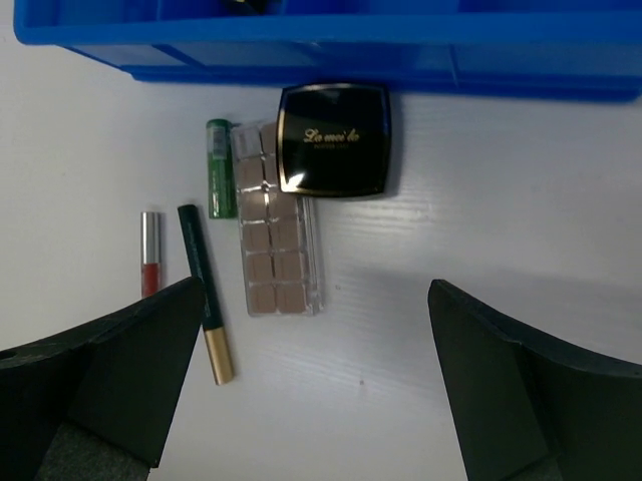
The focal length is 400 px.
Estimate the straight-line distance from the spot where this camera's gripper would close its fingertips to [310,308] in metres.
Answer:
0.104

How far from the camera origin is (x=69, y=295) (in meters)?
0.348

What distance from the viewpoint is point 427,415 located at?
233 mm

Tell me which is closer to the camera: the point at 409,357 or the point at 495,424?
the point at 495,424

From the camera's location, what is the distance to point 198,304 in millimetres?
145

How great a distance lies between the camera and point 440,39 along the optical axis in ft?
0.476

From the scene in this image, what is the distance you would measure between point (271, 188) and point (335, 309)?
0.088m

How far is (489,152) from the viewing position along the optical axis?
0.215m

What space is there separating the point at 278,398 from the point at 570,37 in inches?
10.04

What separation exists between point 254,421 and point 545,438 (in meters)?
0.249

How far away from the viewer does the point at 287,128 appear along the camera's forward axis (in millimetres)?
228

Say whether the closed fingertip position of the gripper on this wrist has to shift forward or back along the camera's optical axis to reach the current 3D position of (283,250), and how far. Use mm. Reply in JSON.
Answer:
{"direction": "forward", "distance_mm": 105}

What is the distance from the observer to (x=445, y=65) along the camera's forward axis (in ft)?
0.611

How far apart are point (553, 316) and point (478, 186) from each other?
79mm

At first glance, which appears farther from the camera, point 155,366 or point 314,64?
point 314,64

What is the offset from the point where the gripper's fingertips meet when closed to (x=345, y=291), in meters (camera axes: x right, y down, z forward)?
(0.016, 0.015, 0.100)

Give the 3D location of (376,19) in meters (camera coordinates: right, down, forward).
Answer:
(0.018, -0.085, 0.153)

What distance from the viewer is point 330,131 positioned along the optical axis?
0.731 feet

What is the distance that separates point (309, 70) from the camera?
23.0 cm

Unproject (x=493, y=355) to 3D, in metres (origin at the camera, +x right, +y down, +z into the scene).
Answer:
(0.038, 0.027, 0.091)

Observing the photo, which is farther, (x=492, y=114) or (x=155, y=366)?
(x=492, y=114)

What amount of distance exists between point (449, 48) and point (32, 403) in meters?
0.176

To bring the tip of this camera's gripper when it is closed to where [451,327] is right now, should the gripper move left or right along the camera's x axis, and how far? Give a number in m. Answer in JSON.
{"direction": "right", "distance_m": 0.044}

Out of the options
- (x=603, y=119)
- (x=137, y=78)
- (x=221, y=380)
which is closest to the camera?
(x=603, y=119)

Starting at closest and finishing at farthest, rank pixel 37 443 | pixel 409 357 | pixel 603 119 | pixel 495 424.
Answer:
pixel 37 443, pixel 495 424, pixel 603 119, pixel 409 357

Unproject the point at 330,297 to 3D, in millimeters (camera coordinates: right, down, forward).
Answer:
(0, 38, 253)

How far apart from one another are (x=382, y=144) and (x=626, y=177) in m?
0.122
